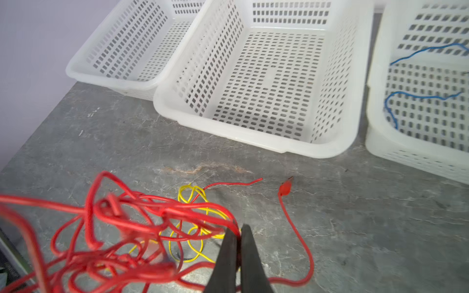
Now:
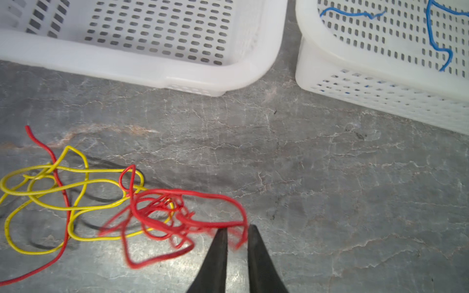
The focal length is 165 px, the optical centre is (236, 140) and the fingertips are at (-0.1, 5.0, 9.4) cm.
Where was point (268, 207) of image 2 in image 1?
[339, 252]
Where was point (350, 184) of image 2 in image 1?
[431, 253]
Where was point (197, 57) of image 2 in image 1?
[284, 124]
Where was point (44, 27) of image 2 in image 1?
[201, 106]
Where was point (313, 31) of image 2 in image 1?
[383, 130]
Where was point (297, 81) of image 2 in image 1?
[367, 147]
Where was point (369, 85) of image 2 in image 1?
[440, 166]
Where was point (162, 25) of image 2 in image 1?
[261, 103]
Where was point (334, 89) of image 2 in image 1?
[405, 159]
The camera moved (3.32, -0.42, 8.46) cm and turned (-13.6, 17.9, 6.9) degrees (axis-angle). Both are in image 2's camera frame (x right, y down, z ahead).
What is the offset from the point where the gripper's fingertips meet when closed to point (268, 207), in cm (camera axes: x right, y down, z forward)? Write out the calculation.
In image 1: (339, 252)
Lens distortion: small, but non-square pixels can throw off triangulation
Depth by eye ~ 18.4 cm
Right of the camera ~ 3.6 cm
Down from the camera ~ 7.0 cm
Offset = (right, down, depth) - fingertips = (3.6, 7.0, 18.4) - (-0.1, 5.0, 9.4) = (3.7, 2.0, 9.0) cm
If I closed now, would that point be between the fingertips? no
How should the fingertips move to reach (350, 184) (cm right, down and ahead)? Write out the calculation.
In image 1: (431, 253)
Lens distortion: small, but non-square pixels can throw off triangulation
Depth by eye ~ 19.2 cm
Right of the camera ~ 13.2 cm
Down from the camera ~ 4.8 cm
Offset = (right, down, depth) - fingertips = (13.2, 4.8, 19.2) - (-0.1, 5.0, 9.4) = (13.3, -0.2, 9.8) cm
If I closed now, would that point be between the fingertips? no
